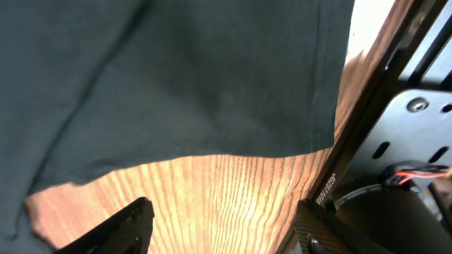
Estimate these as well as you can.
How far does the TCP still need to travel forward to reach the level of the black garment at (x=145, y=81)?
Approx. 73 mm.
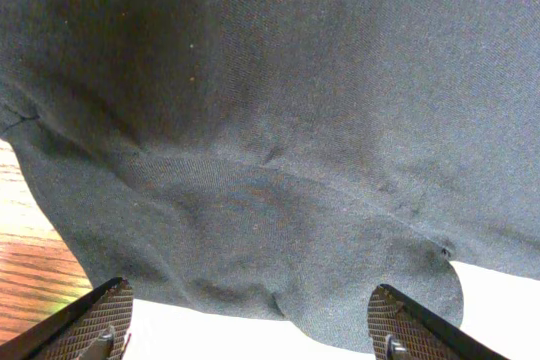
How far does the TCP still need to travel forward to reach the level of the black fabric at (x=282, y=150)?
Approx. 45 mm.
